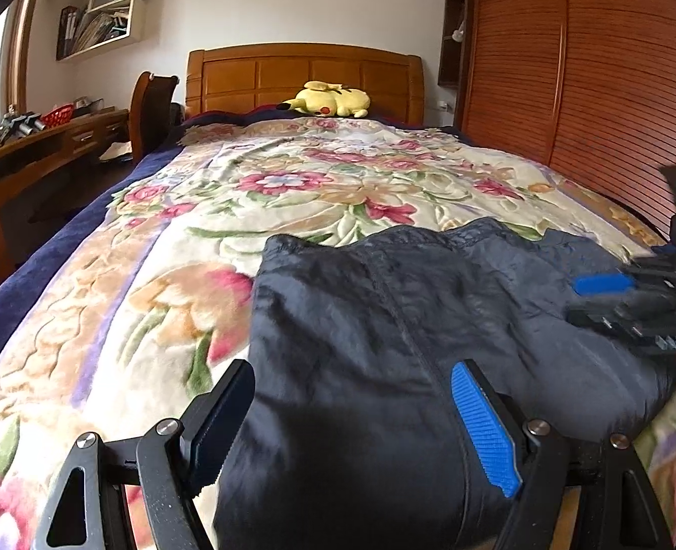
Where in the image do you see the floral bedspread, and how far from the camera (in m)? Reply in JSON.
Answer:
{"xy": [285, 189], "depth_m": 0.575}

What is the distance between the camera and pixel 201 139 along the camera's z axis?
44.95 inches

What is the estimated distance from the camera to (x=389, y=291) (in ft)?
0.807

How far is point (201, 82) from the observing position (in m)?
1.377

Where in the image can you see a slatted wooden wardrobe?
(587, 73)

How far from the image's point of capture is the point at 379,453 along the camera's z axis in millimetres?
130

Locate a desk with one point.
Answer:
(33,148)

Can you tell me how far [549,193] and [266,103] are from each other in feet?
4.797

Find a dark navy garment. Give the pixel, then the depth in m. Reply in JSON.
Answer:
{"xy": [386, 340], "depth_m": 0.198}

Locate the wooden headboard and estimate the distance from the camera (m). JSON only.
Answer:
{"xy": [305, 73], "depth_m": 1.482}

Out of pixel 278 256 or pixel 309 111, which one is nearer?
pixel 278 256

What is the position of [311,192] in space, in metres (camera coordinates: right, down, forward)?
(-0.050, -0.149, 0.555)

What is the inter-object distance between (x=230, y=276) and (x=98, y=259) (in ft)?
0.731

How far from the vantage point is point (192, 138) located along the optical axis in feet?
3.761

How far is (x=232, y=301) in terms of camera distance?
28.2cm

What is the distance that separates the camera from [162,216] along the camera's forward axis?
1.531 ft

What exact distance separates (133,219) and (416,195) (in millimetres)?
527

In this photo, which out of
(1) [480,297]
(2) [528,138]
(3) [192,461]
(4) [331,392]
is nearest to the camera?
(3) [192,461]

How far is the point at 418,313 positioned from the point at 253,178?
1.775 feet

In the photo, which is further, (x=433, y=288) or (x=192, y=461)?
(x=433, y=288)

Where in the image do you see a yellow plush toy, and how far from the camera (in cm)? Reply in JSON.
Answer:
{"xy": [328, 100], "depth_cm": 139.8}

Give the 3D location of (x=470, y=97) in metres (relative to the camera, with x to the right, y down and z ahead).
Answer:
(0.703, -0.972, 1.385)

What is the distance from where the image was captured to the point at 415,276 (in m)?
0.267
